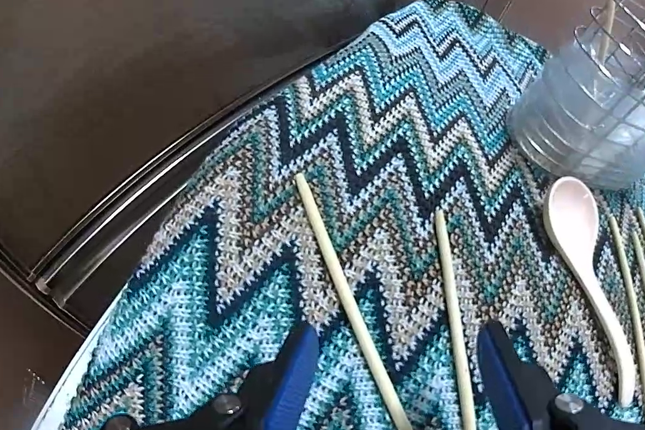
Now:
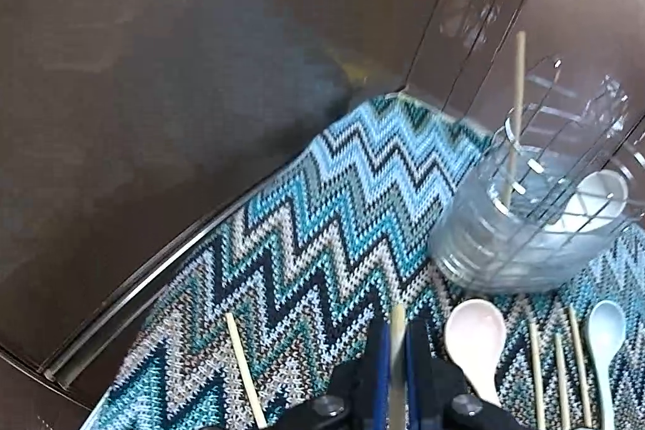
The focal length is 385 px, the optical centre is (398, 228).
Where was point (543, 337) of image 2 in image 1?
[622, 233]
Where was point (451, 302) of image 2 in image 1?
[538, 185]
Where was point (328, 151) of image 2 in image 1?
[391, 32]
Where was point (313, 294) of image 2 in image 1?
[398, 162]
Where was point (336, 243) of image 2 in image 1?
[415, 113]
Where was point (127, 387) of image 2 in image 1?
[158, 271]
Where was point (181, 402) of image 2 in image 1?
[238, 286]
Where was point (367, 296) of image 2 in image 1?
[456, 169]
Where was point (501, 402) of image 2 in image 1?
[600, 293]
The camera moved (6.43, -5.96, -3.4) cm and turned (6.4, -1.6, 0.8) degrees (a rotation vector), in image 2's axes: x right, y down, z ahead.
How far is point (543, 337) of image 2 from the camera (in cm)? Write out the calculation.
Same point in image 1: (622, 233)
Lens distortion: too large to triangulate
Estimated depth ≈ 29.6 cm
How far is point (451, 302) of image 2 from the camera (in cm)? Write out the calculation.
Same point in image 1: (538, 185)
Lens distortion: too large to triangulate
Estimated depth ≈ 29.0 cm
